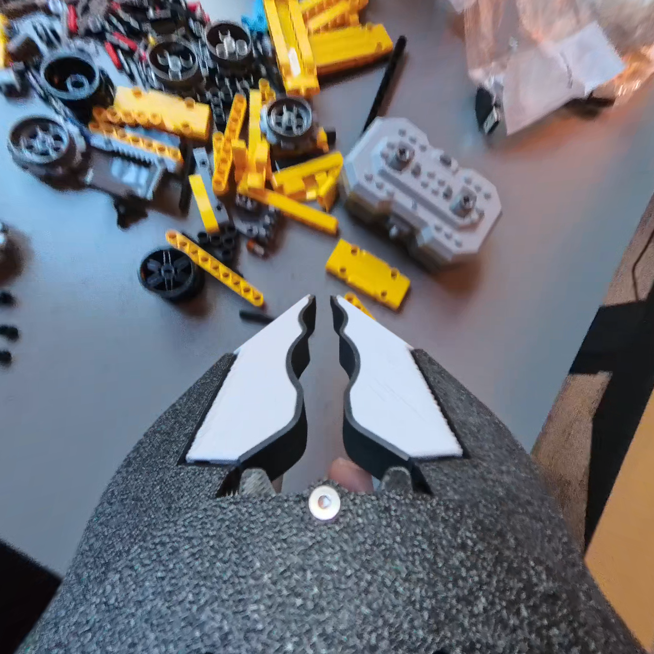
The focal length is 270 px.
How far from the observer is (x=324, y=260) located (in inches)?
7.49

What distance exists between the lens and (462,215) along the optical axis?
0.550 ft

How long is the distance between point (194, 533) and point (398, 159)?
0.190 m

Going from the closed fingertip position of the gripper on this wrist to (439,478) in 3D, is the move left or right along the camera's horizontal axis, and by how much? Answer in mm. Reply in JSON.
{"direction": "right", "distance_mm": 25}

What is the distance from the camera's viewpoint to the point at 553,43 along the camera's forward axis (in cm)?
21.5

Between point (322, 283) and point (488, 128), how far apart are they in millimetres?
178

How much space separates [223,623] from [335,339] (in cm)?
15.1

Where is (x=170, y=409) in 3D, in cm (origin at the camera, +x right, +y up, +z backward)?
(-4.2, -2.2, -7.4)

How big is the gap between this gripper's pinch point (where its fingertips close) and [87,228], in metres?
0.156

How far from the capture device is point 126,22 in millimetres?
183

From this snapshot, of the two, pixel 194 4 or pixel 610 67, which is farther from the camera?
pixel 610 67

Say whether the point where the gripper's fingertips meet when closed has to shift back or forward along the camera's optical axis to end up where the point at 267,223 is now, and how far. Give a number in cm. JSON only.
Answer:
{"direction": "forward", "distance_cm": 2.2}

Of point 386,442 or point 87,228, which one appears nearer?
point 386,442

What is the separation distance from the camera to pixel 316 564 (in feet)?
0.144

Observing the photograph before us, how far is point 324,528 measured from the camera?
0.049m

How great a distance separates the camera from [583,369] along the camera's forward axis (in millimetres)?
213

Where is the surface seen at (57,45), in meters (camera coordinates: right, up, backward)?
(-0.178, 0.186, -0.181)

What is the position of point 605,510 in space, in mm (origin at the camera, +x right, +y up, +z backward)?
(144, -94, -141)

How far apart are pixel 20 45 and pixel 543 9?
1.199 ft

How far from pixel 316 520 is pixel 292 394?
0.113 ft

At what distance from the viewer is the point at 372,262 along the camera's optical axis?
18.7 centimetres

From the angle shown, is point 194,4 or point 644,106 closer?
point 194,4

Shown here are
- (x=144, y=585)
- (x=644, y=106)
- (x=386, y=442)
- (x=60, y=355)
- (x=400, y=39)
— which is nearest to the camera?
(x=144, y=585)

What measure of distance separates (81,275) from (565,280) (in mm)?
341

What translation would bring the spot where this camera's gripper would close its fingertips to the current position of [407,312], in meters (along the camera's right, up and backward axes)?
(0.057, -0.004, -0.041)

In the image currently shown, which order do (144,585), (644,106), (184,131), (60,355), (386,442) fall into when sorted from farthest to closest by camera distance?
1. (644,106)
2. (184,131)
3. (60,355)
4. (386,442)
5. (144,585)

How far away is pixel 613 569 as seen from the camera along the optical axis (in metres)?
0.127
